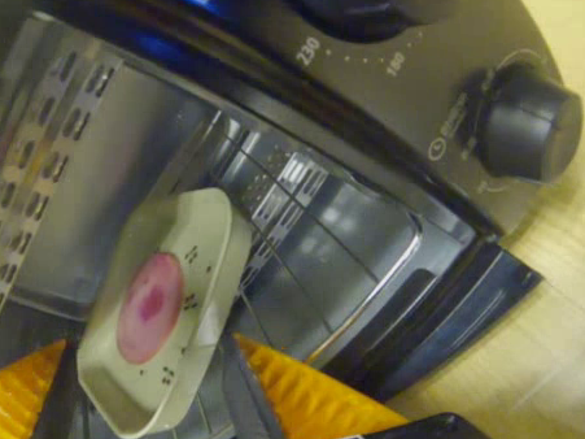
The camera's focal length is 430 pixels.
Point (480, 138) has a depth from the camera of 0.107 m.
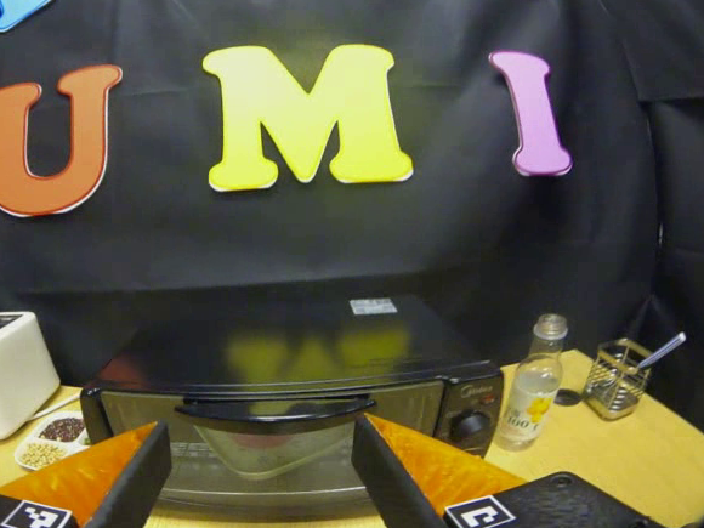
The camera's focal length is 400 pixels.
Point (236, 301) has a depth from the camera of 0.575 m.
